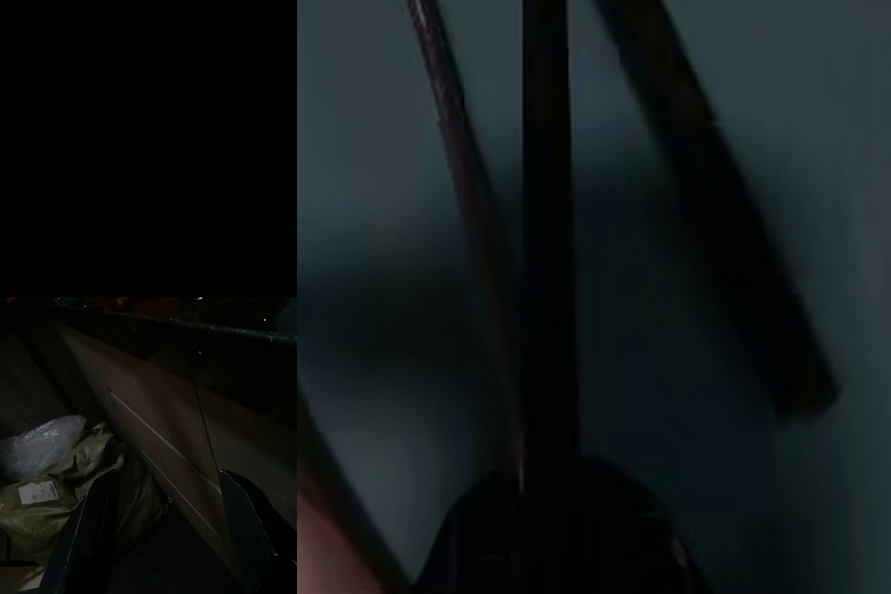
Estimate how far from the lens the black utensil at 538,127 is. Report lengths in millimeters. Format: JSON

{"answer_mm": 124}

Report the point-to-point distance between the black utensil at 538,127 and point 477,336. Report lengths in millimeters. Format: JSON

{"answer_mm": 27}

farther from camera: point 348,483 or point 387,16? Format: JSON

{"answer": "point 387,16"}

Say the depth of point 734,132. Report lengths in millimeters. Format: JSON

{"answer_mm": 136}

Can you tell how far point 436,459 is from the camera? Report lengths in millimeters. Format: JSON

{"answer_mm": 111}

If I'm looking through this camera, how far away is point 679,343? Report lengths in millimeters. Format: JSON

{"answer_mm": 126}

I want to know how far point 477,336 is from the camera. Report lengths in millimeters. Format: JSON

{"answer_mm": 118}

